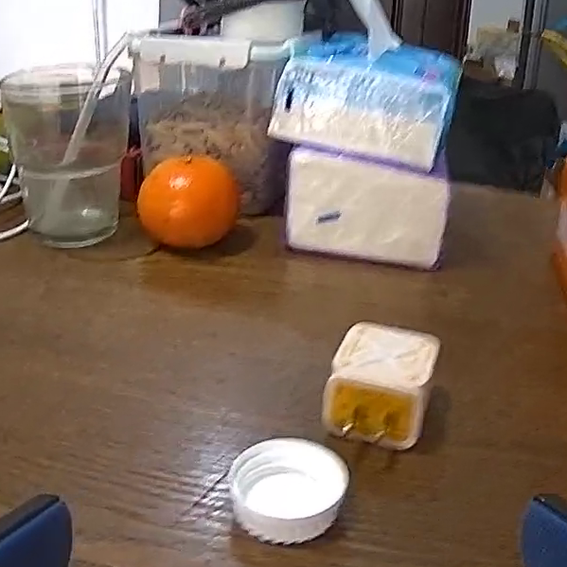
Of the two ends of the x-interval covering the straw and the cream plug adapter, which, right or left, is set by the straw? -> left
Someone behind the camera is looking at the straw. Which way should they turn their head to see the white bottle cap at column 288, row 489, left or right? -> right
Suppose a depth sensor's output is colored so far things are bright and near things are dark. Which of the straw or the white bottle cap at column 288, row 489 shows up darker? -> the white bottle cap
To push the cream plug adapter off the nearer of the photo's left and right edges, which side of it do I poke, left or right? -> left
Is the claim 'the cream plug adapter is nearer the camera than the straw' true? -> yes
